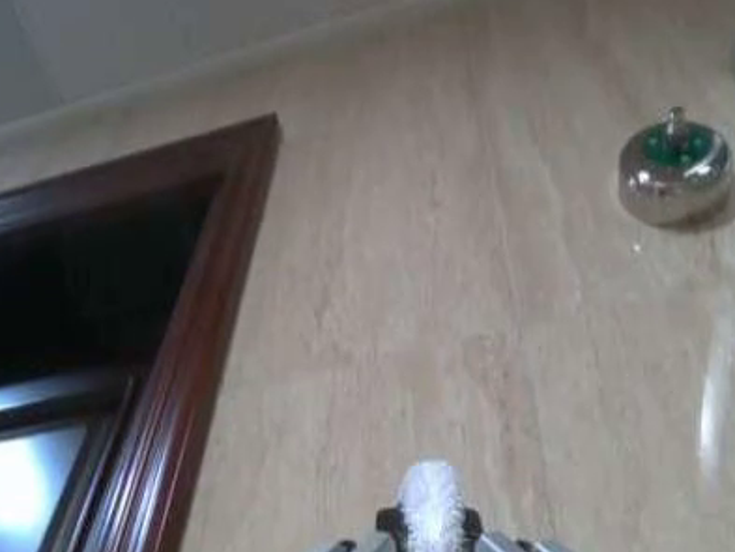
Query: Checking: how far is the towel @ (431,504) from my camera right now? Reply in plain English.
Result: Looking through the camera, the towel @ (431,504) is about 195 millimetres away.
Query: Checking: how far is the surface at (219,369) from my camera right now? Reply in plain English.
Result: Looking through the camera, the surface at (219,369) is about 526 millimetres away.
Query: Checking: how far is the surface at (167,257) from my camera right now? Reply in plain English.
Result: Looking through the camera, the surface at (167,257) is about 778 millimetres away.
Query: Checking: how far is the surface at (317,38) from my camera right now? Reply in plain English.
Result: Looking through the camera, the surface at (317,38) is about 962 millimetres away.
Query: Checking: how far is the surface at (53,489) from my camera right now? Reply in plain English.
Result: Looking through the camera, the surface at (53,489) is about 648 millimetres away.
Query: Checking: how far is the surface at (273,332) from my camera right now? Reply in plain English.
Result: Looking through the camera, the surface at (273,332) is about 543 millimetres away.
